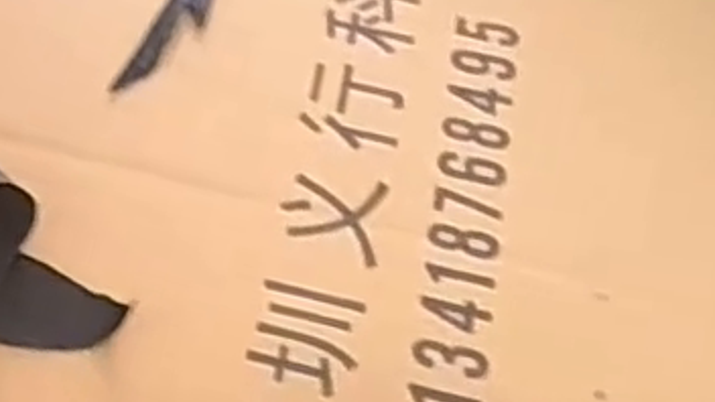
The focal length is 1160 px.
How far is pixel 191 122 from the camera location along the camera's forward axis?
335 millimetres

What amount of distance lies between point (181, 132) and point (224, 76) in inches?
0.98

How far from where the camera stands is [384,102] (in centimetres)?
35.1

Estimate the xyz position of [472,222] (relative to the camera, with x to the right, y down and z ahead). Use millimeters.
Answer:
(31, 6, 335)

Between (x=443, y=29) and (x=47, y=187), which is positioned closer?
(x=47, y=187)

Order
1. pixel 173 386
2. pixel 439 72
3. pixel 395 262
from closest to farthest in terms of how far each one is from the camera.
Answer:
pixel 173 386
pixel 395 262
pixel 439 72

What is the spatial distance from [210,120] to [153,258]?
5.0cm

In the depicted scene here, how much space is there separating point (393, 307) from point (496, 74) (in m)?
0.09

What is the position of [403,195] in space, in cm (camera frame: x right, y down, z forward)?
(1.2, -0.2, 33.5)

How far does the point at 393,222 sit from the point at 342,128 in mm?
33

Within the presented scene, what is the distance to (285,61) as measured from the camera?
1.155 feet

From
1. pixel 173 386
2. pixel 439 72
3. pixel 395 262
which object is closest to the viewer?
pixel 173 386

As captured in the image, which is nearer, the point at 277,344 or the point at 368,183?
the point at 277,344

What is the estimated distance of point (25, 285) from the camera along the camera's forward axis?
0.965ft

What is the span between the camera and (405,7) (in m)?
0.37

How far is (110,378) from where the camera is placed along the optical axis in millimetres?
291

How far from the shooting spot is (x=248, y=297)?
0.31m

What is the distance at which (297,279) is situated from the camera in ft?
1.03

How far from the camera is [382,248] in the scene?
325 mm

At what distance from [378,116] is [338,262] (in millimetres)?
51

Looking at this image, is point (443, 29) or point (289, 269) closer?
point (289, 269)

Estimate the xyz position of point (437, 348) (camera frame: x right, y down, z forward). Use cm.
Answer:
(2.0, 3.8, 31.3)
